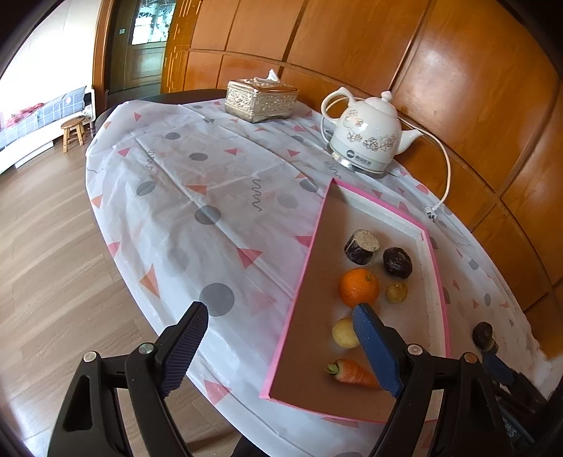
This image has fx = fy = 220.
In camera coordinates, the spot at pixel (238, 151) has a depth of 35.0 cm.
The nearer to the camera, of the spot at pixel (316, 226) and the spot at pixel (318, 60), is the spot at pixel (316, 226).
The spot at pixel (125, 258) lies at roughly 19.5 cm from the camera.
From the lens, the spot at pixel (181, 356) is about 7.3 cm away.
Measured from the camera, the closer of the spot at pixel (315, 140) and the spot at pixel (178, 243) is the spot at pixel (178, 243).
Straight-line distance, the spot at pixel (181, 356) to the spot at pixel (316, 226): 18.0 cm.
